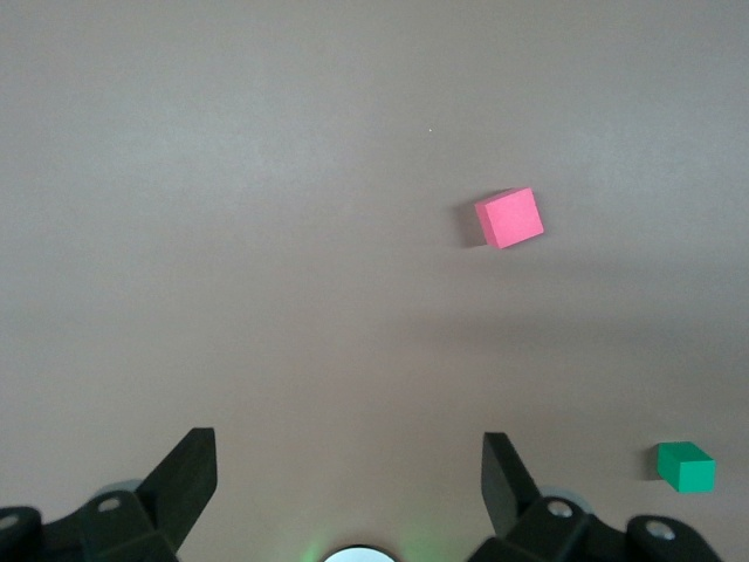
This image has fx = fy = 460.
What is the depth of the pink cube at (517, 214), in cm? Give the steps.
True span ~ 6.7 cm
Edges: (483, 227), (536, 208)
Span in the image = sqrt((536 - 483)**2 + (227 - 208)**2) = 56 px
Distance = focal length * true span / span in the image = 460 * 6.7 / 56 = 55.0 cm
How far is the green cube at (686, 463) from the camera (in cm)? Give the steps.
True span ~ 7.1 cm
Edges: (686, 441), (686, 492)
Span in the image = 492 - 441 = 51 px
Distance = focal length * true span / span in the image = 460 * 7.1 / 51 = 64.0 cm
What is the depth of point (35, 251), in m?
0.623
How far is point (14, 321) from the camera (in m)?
0.642
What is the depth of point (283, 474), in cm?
69.0
